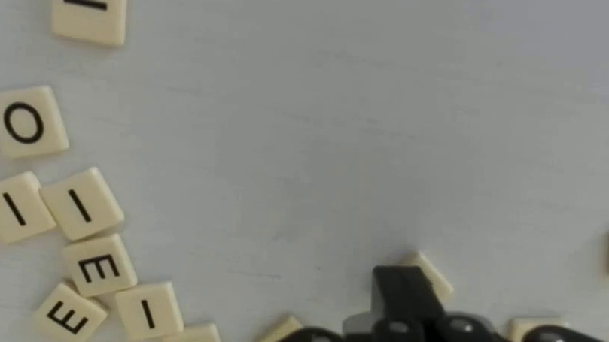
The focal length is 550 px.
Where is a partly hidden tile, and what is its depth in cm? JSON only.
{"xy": [9, 199], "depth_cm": 16.2}
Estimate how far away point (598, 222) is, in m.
0.175
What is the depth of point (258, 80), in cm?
15.5
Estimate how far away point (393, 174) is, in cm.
16.7
